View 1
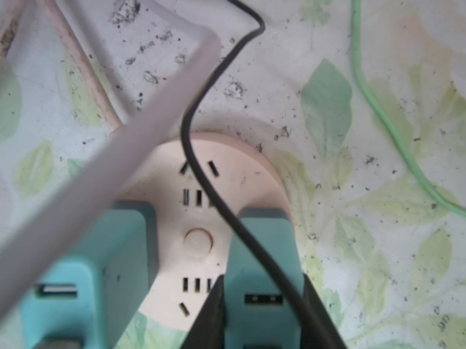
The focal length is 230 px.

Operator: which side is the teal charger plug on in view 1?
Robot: Left
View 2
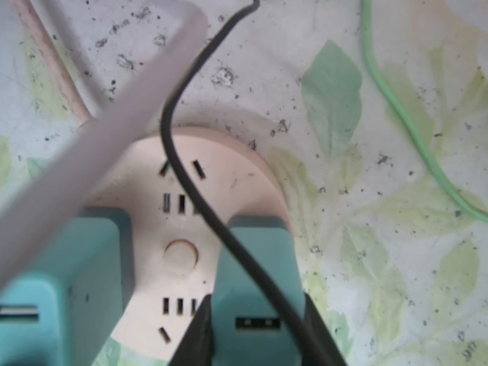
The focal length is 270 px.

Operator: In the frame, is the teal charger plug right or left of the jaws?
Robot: Left
